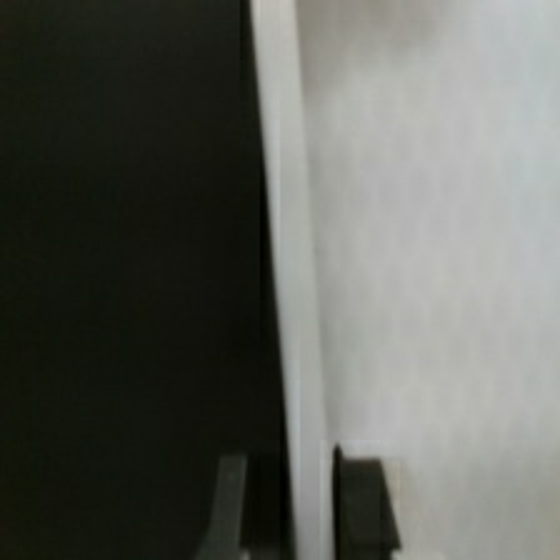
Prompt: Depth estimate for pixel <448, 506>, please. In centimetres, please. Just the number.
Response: 9.8

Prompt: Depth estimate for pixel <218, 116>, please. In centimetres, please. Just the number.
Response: 9.1

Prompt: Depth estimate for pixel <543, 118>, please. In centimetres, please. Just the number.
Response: 8.9

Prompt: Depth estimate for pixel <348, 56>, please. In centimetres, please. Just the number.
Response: 8.8

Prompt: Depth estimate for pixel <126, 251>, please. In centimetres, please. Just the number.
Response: 9.5

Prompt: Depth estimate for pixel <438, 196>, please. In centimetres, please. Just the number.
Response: 9.1

